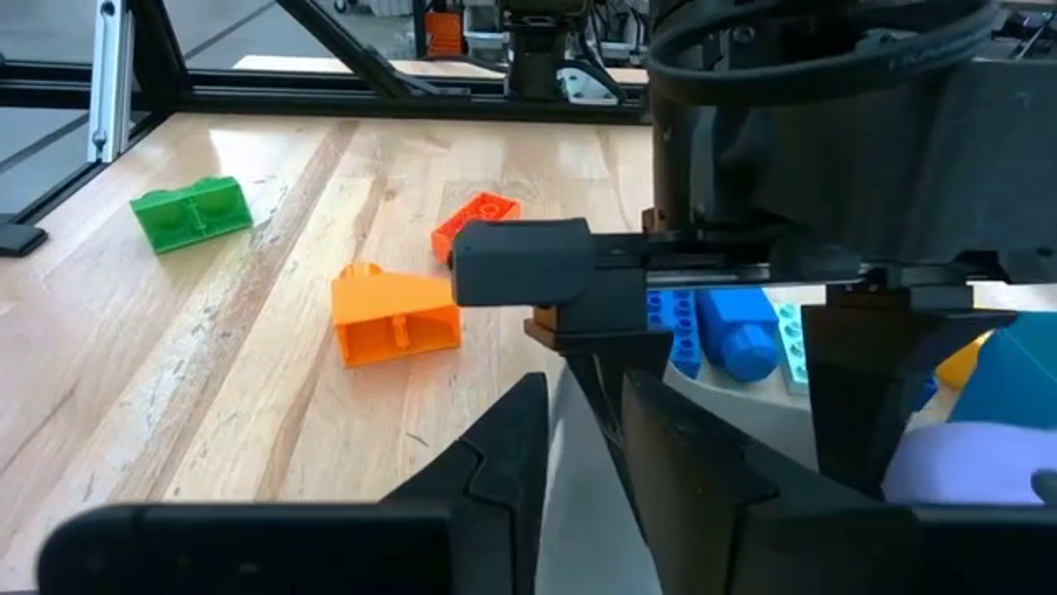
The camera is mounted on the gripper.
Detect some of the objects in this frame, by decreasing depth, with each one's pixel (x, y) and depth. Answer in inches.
- green toy block: [170, 220]; 13.5 in
- orange toy block: [379, 316]; 10.5 in
- purple toy: [968, 461]; 6.3 in

